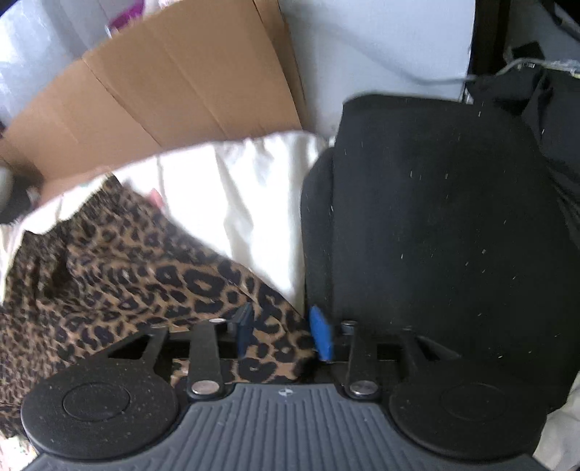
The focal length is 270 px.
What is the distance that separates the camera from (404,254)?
171 mm

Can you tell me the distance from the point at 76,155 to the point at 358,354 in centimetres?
64.1

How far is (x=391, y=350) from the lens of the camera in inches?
3.15

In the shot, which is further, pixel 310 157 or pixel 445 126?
pixel 310 157

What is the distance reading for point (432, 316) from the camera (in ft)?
0.488

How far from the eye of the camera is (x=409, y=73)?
0.220 m

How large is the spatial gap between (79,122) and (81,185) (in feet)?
0.415

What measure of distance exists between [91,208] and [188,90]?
217 millimetres

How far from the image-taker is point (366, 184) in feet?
0.661

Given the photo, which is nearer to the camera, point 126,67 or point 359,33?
point 359,33

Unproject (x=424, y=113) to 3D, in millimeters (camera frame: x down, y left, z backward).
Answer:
(-124, -123, -201)

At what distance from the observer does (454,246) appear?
0.154 m

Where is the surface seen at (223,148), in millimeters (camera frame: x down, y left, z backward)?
(-125, 83, -309)

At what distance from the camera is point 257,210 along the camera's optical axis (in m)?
0.241

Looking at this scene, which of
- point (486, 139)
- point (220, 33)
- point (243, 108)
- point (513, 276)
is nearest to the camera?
point (513, 276)

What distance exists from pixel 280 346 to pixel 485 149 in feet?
0.727

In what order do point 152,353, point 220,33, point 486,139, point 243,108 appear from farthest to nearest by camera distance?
1. point 243,108
2. point 220,33
3. point 486,139
4. point 152,353

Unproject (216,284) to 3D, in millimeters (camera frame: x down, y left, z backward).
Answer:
(27, 55, -196)

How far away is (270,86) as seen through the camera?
11.04 inches

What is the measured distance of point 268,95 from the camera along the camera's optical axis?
0.293 meters

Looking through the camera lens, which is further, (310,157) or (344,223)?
(310,157)

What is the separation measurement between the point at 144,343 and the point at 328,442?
0.066 meters

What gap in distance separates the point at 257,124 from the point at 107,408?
0.359 m
